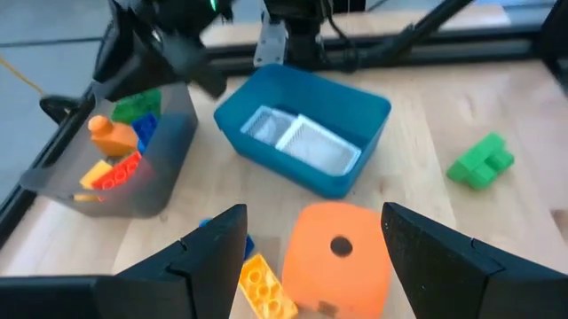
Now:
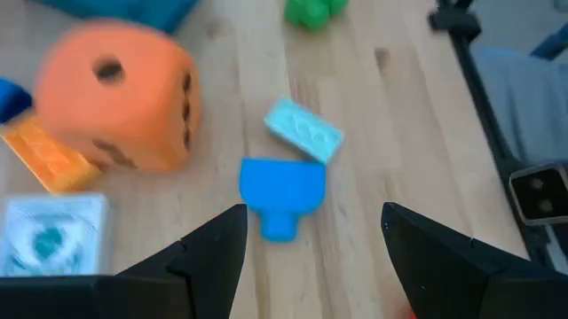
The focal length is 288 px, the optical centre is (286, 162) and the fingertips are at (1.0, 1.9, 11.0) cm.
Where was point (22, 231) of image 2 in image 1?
out of view
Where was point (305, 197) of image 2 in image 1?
out of view
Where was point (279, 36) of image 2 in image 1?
[444, 193]
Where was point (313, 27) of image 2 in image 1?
[480, 187]
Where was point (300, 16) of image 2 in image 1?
[466, 177]
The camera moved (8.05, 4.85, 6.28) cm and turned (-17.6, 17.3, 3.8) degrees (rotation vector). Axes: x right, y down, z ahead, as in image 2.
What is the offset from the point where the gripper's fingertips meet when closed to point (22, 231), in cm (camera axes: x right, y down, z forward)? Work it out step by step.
Same point in image 1: out of view, so can't triangulate
Estimated depth ≈ 19.5 cm
Right of the camera ≈ -18.1 cm
Down from the camera ≈ 4.8 cm
From the fingertips = (right, down, depth) - fingertips = (-18.1, 4.8, 19.5) - (1.0, 1.9, 11.0) = (-19.1, 2.9, 8.5) cm
Would the fingertips close on that exact spot? no
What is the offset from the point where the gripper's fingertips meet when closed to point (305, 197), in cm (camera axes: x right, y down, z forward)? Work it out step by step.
Same point in image 1: out of view, so can't triangulate
Estimated depth ≈ 20.8 cm
Right of the camera = (x - centre x) · depth / focal length = (305 - 286) · 20.8 / 288 = 1.4 cm
Down from the camera = (y - centre y) · depth / focal length = (197 - 162) · 20.8 / 288 = 2.5 cm
From the fingertips = (right, down, depth) - fingertips = (1.4, 2.5, 20.8) - (1.0, 1.9, 11.0) = (0.4, 0.6, 9.8) cm
Would the fingertips close on that exact spot? no
